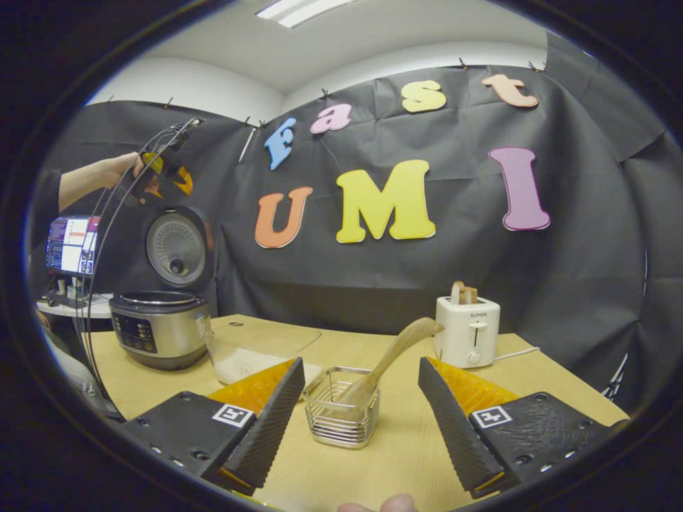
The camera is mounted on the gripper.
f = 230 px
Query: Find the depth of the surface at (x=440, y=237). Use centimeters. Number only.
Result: 65.2
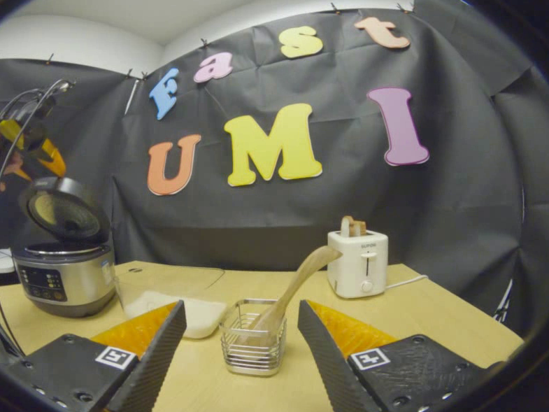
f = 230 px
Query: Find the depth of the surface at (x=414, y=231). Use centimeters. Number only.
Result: 66.2
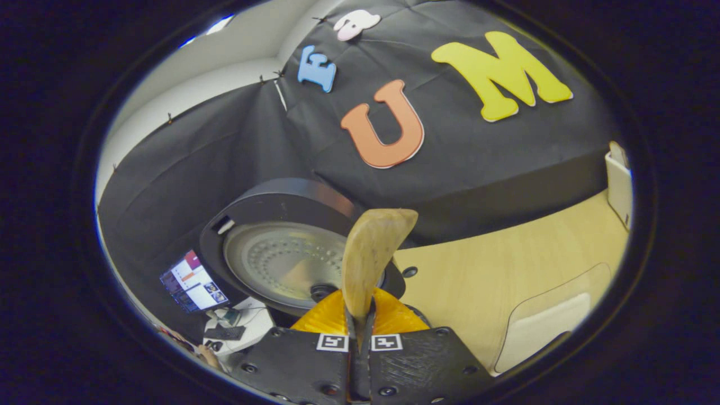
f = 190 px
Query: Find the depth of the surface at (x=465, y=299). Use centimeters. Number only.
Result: 33.2
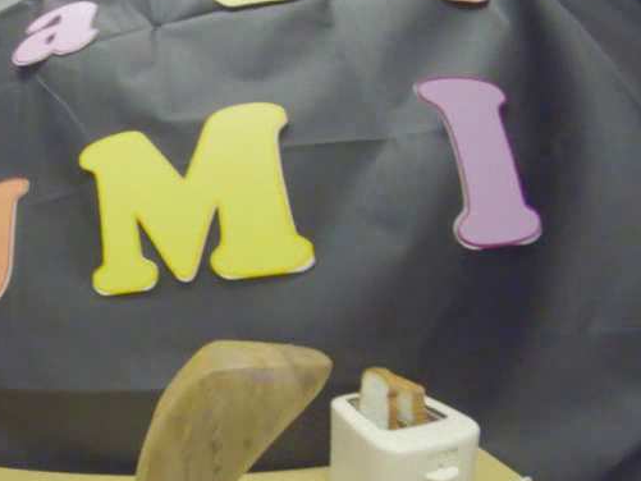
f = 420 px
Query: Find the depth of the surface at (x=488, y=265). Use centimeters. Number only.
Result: 61.8
